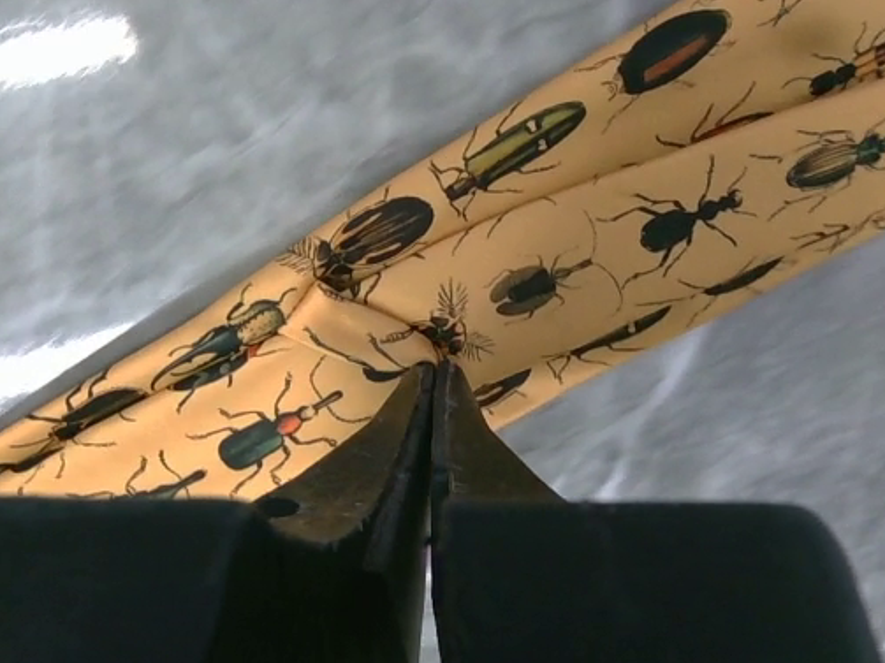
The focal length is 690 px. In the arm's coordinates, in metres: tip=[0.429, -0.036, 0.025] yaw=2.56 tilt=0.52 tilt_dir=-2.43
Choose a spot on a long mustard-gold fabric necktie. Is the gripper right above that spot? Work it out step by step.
Long mustard-gold fabric necktie: pixel (820, 95)
Spot straight below the gripper: (431, 364)
Gap right in the picture: about 0.087 m
Gap up in the picture: about 0.057 m
Picture right, in the arm's axes = (cos(yaw), sin(yaw)) = (cos(2.56), sin(2.56)) = (-0.836, 0.549)
Picture up, in the arm's axes = (-sin(yaw), cos(yaw)) = (-0.549, -0.836)
Move = gap right * picture right + gap up * picture up = 0.087 * (-0.836, 0.549) + 0.057 * (-0.549, -0.836) = (-0.104, 0.000) m
Target = tip + move = (0.429, -0.036) + (-0.104, 0.000) = (0.325, -0.036) m
Length of the move = sqrt((-0.104)^2 + 0.000^2) = 0.104 m
Lined up (within 0.02 m)? 0.104 >= 0.02, so no
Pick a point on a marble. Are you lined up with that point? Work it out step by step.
Marble: pixel (148, 78)
Spot straight below the gripper: (431, 364)
Gap right in the picture: about -0.052 m
Gap up in the picture: about 0.063 m
Picture right, in the arm's axes = (cos(yaw), sin(yaw)) = (cos(2.56), sin(2.56)) = (-0.836, 0.549)
Picture up, in the arm's axes = (-sin(yaw), cos(yaw)) = (-0.549, -0.836)
Move = gap right * picture right + gap up * picture up = -0.052 * (-0.836, 0.549) + 0.063 * (-0.549, -0.836) = (0.009, -0.081) m
Target = tip + move = (0.429, -0.036) + (0.009, -0.081) = (0.438, -0.117) m
Length of the move = sqrt(0.009^2 + (-0.081)^2) = 0.081 m
Lined up (within 0.02 m)? 0.081 >= 0.02, so no
